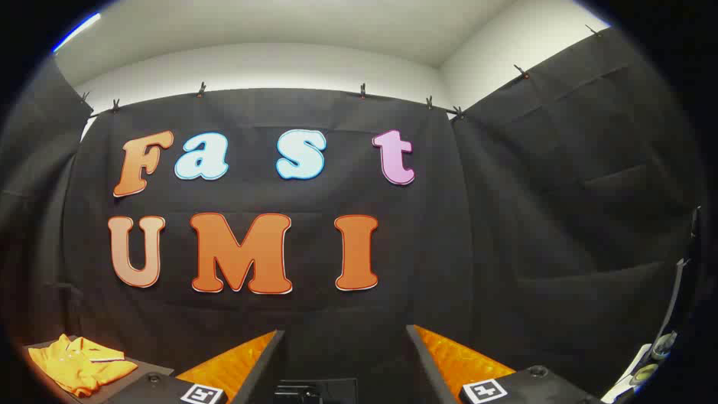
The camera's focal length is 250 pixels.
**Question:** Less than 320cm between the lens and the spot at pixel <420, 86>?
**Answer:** Yes

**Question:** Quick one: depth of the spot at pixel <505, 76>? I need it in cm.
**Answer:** Roughly 135.5cm

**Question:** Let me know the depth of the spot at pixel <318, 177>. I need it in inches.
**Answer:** Roughly 37.3in

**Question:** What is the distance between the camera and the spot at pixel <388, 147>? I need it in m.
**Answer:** Roughly 1.086m

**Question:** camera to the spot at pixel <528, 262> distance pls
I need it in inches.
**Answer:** Roughly 30.2in

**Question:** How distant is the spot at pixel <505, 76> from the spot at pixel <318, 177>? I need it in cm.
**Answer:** Roughly 167.4cm

